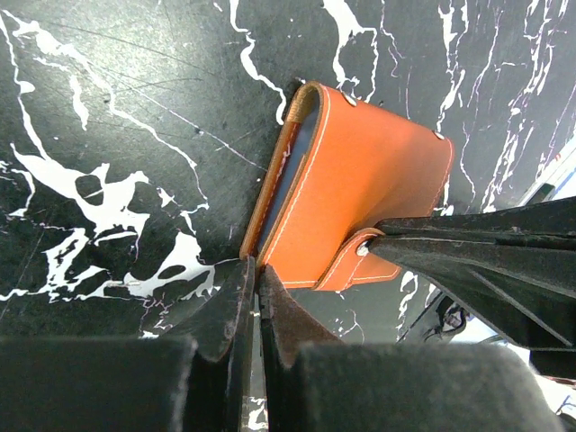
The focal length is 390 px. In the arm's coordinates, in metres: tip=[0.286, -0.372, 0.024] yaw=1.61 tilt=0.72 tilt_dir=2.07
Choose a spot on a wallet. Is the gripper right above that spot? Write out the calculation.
Wallet: pixel (359, 166)
Spot straight below the gripper: (244, 257)
Error right in the picture ≈ 0.043 m
Error up in the picture ≈ 0.033 m
Picture right, in the arm's axes = (cos(yaw), sin(yaw)) = (cos(1.61), sin(1.61)) = (-0.039, 0.999)
Picture up, in the arm's axes = (-sin(yaw), cos(yaw)) = (-0.999, -0.039)
Move = error right * picture right + error up * picture up = 0.043 * (-0.039, 0.999) + 0.033 * (-0.999, -0.039) = (-0.035, 0.042) m
Target = tip + move = (0.286, -0.372) + (-0.035, 0.042) = (0.251, -0.330) m
Distance to move = sqrt((-0.035)^2 + 0.042^2) = 0.055 m
Lined up (within 0.02 m)? 0.055 >= 0.02, so no
